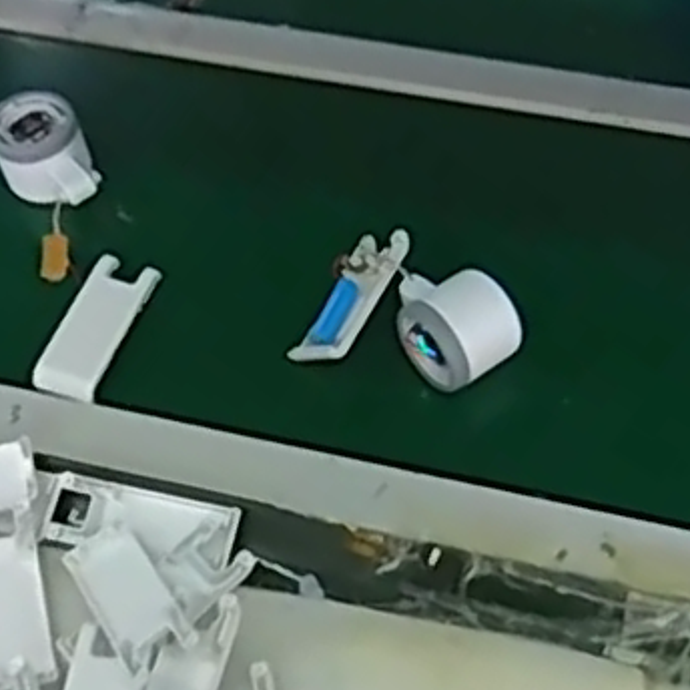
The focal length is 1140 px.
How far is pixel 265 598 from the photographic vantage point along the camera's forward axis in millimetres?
605

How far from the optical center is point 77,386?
69.8 cm

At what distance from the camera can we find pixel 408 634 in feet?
1.933

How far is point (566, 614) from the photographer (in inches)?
23.43

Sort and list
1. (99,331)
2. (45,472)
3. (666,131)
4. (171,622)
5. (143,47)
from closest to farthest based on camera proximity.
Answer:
(171,622) < (45,472) < (99,331) < (666,131) < (143,47)

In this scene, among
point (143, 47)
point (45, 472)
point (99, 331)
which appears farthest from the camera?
point (143, 47)

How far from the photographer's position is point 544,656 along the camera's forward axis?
581 mm

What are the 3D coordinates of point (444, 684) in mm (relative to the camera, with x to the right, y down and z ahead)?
(51, 173, 570)

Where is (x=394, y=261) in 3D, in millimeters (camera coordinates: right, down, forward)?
(31, -52, 716)

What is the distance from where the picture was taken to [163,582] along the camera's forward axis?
1.969 ft

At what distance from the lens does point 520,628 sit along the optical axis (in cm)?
59.3

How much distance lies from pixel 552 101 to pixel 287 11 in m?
0.229

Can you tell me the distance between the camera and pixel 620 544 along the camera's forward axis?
2.020ft

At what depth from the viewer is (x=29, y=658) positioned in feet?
1.942

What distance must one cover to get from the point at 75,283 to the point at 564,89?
1.224ft

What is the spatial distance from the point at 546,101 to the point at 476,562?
361mm

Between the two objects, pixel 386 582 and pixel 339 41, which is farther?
pixel 339 41

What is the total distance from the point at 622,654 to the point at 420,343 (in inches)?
8.38

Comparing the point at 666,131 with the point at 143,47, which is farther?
the point at 143,47

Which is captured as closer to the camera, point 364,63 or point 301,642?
point 301,642

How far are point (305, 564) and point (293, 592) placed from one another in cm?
1.7

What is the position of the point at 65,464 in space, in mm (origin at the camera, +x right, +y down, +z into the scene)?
(-159, 68, 653)
